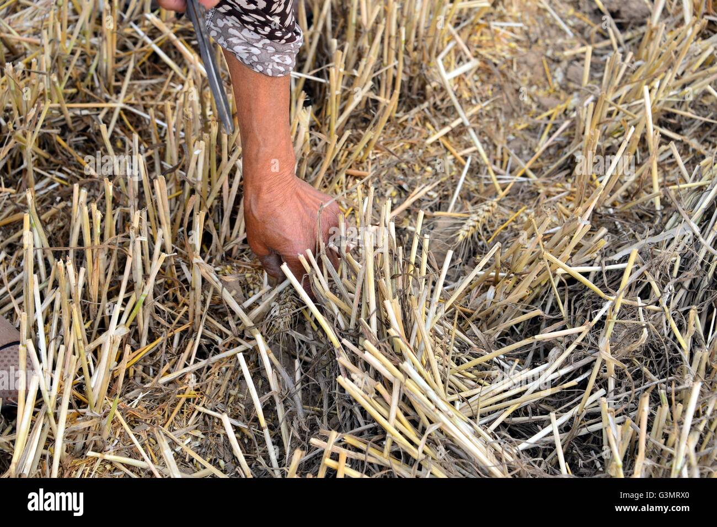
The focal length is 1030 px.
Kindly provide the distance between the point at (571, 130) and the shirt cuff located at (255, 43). Roughly 0.68m in a straight line.
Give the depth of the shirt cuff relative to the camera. 1.21m.
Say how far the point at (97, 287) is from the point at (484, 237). About 0.56m.
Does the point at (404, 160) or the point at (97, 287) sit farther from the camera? Farther: the point at (404, 160)
